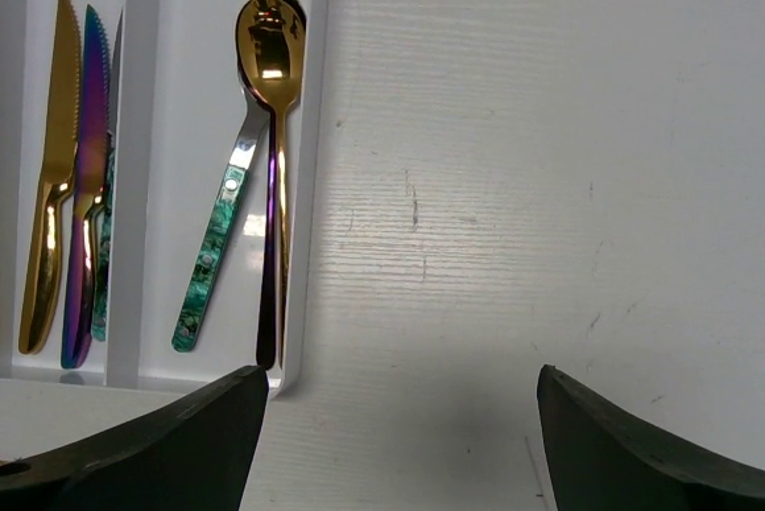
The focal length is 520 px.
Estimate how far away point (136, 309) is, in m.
0.310
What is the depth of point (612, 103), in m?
0.304
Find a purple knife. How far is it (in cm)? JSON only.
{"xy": [83, 196], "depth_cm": 30.6}
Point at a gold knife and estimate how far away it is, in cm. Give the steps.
Pixel: (52, 196)
Edges: (40, 175), (73, 179)
Size in pixels = √((73 - 40)² + (179 - 175)²) = 33 px
Real size ≈ 2.0 cm
Depth = focal length · real size / size in pixels = 520 · 2.0 / 33 = 31.5 cm
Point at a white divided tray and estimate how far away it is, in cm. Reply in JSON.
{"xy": [139, 196], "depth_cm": 30.5}
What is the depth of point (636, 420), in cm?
10.5
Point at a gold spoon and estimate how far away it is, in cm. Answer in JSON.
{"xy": [271, 60], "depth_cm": 28.3}
